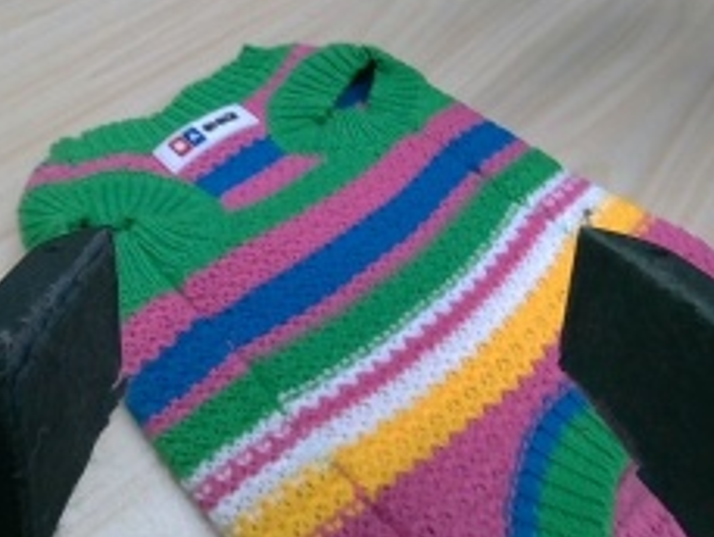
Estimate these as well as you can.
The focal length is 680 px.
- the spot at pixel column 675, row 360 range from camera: 84 mm
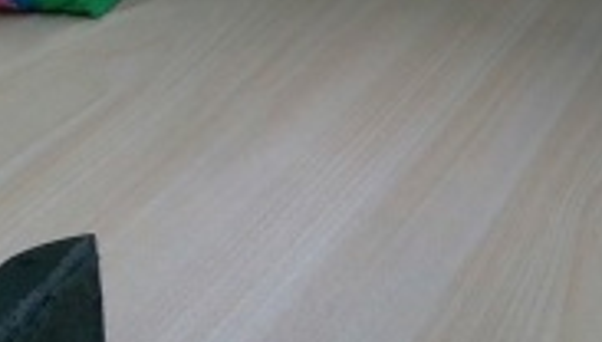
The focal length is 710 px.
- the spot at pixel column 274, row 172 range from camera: 208 mm
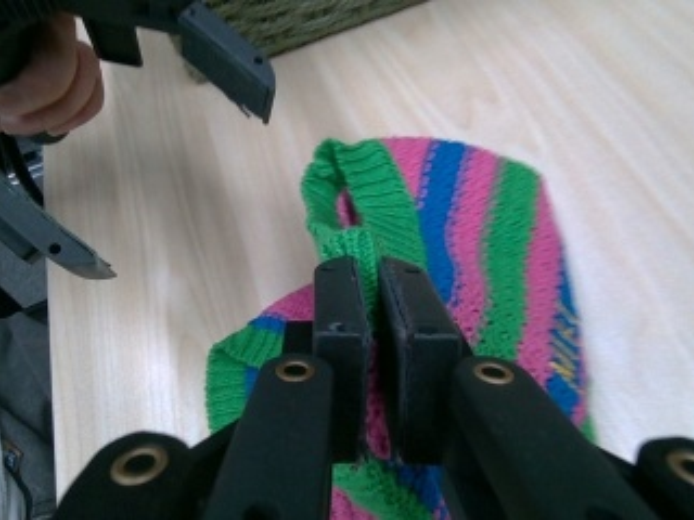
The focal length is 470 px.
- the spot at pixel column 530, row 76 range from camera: 261 mm
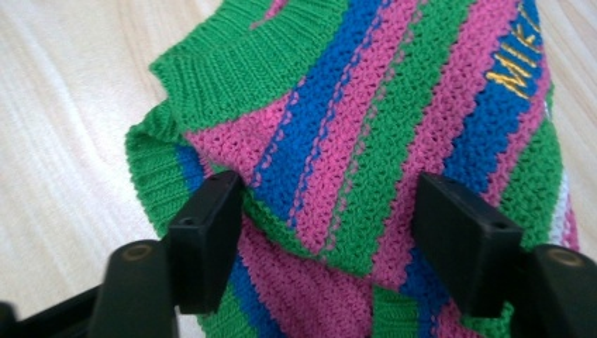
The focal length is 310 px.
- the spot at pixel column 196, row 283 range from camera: 64 mm
